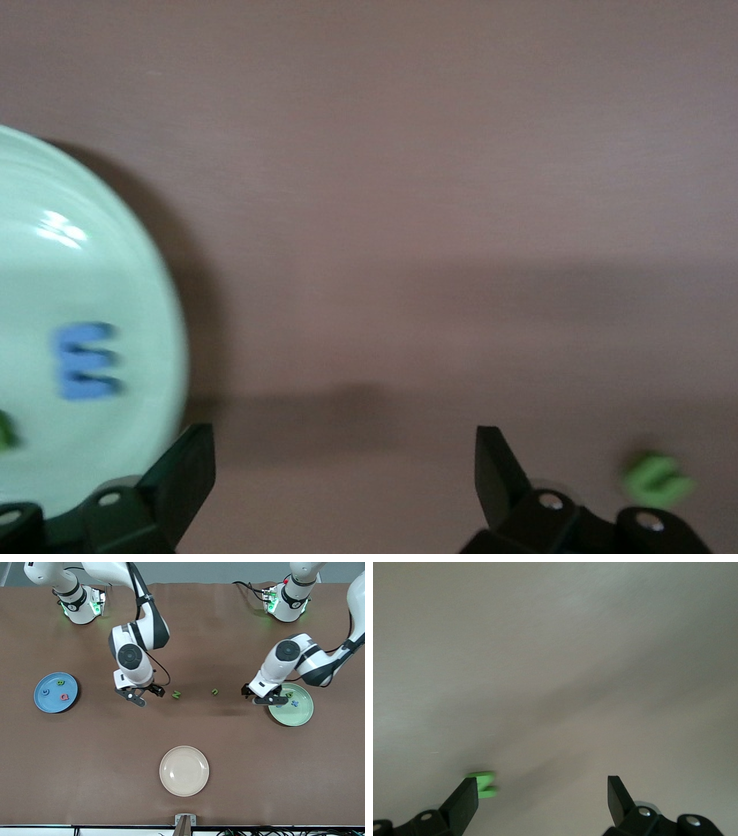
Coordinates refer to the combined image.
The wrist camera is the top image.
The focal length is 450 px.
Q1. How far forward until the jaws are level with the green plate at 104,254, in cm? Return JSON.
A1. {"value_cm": 5.1}

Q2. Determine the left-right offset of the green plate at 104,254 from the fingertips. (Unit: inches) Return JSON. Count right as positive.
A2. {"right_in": -4.6}

